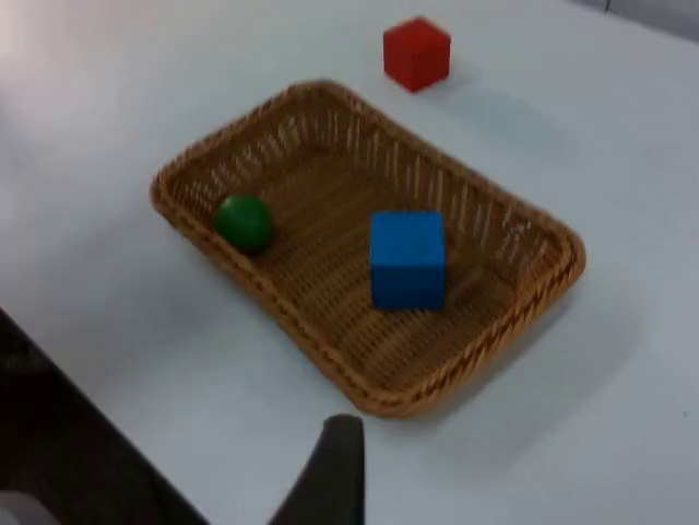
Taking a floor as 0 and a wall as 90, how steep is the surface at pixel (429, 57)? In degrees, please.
90

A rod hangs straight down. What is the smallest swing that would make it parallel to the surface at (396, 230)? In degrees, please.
89

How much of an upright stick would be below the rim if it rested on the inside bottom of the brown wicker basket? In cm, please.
5

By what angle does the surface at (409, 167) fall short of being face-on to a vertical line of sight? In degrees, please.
75

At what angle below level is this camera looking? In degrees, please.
48

